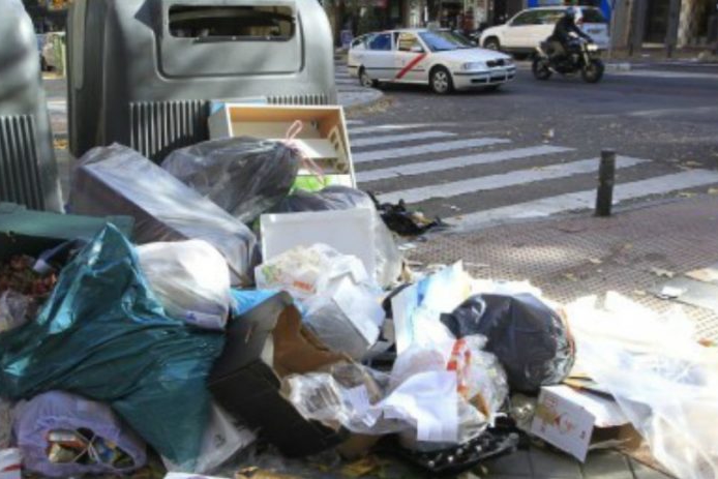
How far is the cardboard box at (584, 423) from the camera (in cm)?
276.6
